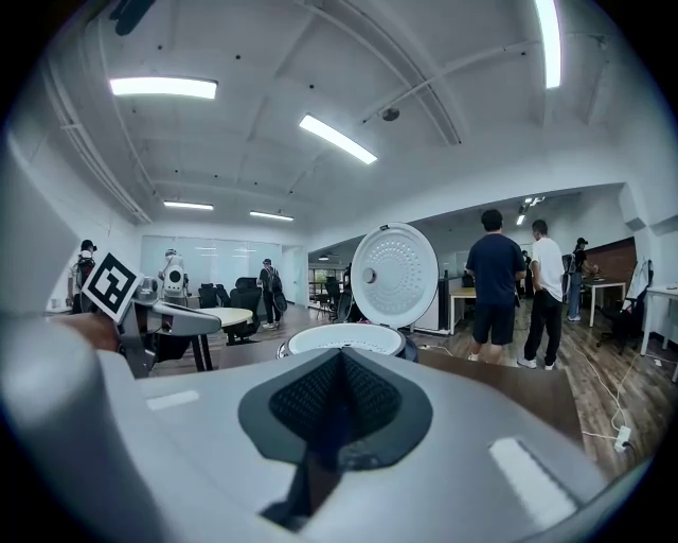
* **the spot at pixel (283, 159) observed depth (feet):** 10.1
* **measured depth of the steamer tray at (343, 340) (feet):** 1.2
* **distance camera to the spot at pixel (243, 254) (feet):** 15.2
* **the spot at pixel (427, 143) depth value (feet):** 7.7
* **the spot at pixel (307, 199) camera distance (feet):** 15.8
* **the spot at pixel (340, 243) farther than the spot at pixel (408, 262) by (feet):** 13.5
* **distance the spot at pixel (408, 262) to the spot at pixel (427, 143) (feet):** 11.1
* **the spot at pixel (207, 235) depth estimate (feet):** 13.0
